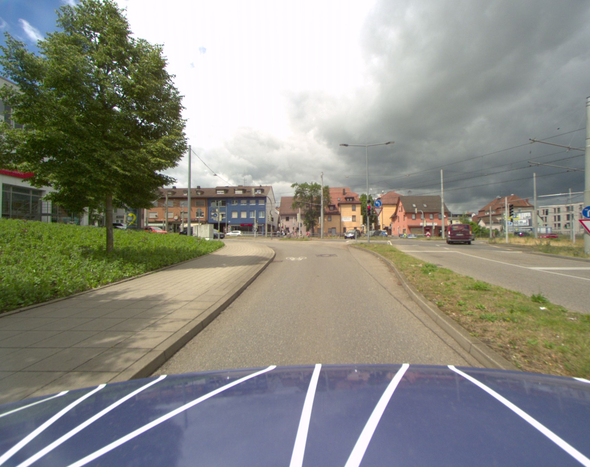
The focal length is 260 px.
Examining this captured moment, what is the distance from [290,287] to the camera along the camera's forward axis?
758 centimetres

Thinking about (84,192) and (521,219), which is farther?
(521,219)

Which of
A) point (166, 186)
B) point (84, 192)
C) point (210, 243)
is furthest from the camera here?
point (210, 243)

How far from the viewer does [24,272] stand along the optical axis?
289 inches

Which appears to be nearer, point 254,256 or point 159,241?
point 254,256

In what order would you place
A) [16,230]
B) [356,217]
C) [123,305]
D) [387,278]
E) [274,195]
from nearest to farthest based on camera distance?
[123,305]
[387,278]
[16,230]
[356,217]
[274,195]

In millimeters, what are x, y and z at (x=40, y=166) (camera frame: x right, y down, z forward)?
(-7571, -1995, 8565)

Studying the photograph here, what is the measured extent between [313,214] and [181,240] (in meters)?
44.5

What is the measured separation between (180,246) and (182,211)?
5569 cm

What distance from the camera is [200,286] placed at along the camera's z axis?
735 centimetres

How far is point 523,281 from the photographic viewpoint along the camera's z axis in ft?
22.9

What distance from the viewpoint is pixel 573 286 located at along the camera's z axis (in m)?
6.19

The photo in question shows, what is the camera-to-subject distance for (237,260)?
1268 cm

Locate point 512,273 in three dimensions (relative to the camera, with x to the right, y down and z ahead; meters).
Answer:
(7.43, 1.37, 8.14)

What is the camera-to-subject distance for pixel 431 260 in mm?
11840

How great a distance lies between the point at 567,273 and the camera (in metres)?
7.76

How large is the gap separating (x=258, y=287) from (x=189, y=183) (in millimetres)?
26663

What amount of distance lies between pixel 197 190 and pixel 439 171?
54.1 metres

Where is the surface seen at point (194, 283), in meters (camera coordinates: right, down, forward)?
(-2.88, 1.44, 7.82)

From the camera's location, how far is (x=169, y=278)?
8.52m

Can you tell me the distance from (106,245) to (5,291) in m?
7.08

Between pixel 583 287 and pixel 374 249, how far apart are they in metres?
10.5

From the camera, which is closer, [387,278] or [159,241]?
[387,278]
